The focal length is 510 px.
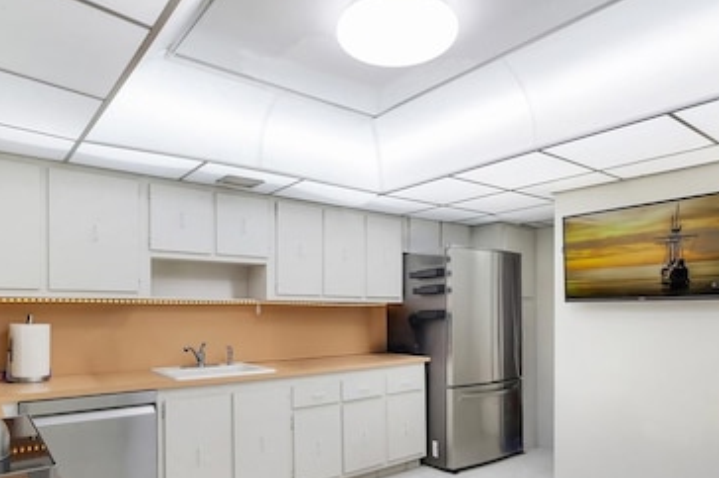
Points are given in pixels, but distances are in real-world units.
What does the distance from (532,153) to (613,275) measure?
3.80 ft

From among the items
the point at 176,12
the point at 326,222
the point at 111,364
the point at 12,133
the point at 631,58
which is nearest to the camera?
the point at 176,12

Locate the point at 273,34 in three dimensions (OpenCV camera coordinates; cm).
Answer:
(-36, -84, 227)

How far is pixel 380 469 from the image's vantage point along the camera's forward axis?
3.93m

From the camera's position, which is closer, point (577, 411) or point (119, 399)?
point (119, 399)

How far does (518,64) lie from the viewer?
244cm

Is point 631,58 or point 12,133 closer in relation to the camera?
point 631,58

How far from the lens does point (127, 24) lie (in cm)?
174

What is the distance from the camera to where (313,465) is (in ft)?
11.4

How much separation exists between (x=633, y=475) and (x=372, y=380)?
193 centimetres

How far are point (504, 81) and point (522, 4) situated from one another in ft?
1.82

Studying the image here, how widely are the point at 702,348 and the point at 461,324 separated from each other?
1.80 metres

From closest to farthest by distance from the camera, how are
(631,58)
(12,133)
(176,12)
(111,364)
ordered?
(176,12) → (631,58) → (12,133) → (111,364)

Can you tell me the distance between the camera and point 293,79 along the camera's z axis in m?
2.69

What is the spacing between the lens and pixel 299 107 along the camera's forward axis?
9.61ft

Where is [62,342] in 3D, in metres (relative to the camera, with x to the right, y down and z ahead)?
(-1.90, 0.68, 3.22)

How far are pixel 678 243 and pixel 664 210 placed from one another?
224 millimetres

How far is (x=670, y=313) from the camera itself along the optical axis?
10.2 feet

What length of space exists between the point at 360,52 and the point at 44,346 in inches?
96.2

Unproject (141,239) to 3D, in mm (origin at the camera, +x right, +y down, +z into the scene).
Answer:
(-1389, 30, 3289)

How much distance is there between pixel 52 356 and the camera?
316 cm

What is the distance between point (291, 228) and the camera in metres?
3.95

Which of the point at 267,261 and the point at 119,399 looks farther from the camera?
the point at 267,261
